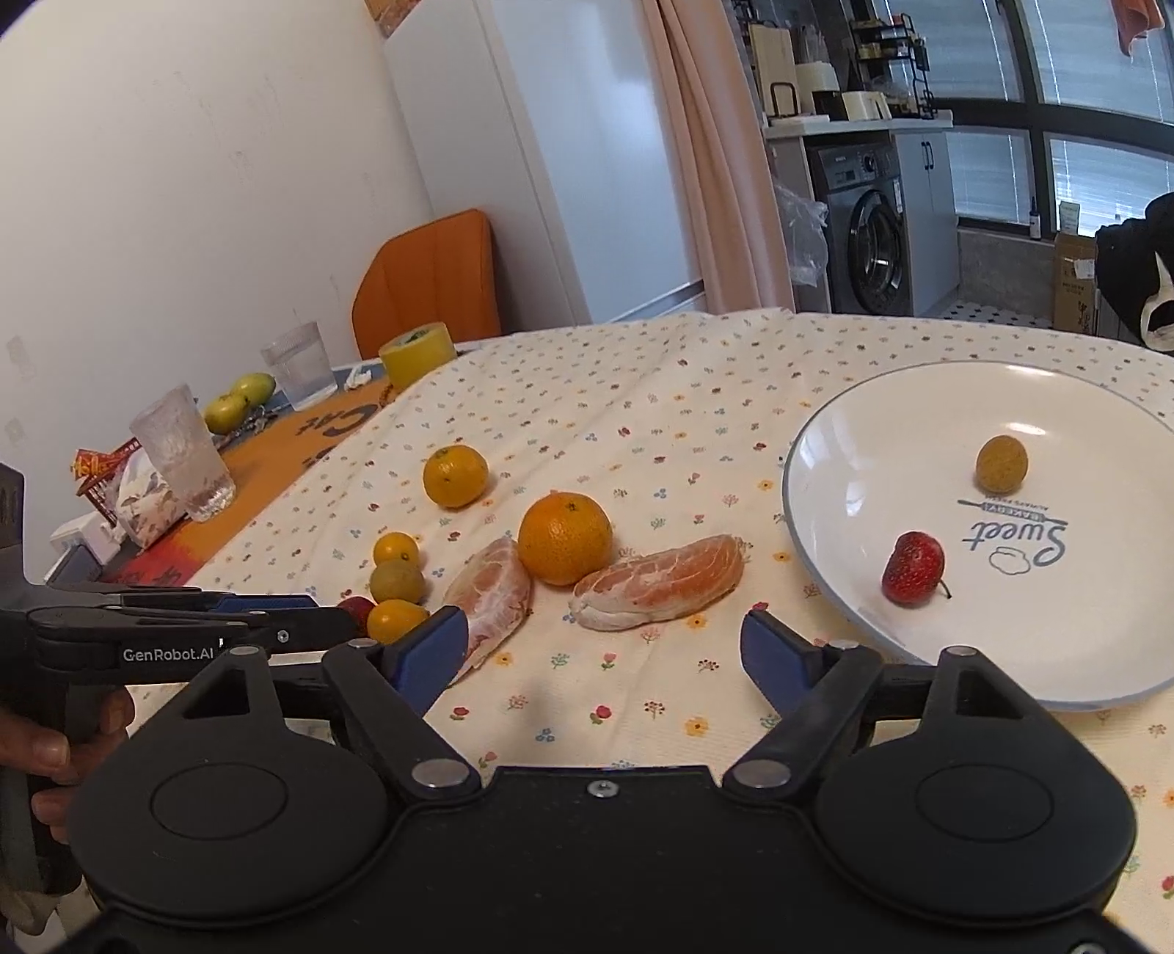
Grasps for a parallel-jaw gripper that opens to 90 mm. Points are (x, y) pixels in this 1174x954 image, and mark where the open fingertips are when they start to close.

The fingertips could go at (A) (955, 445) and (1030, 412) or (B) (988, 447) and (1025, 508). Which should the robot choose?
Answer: B

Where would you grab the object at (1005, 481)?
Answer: [[953, 499], [1036, 453]]

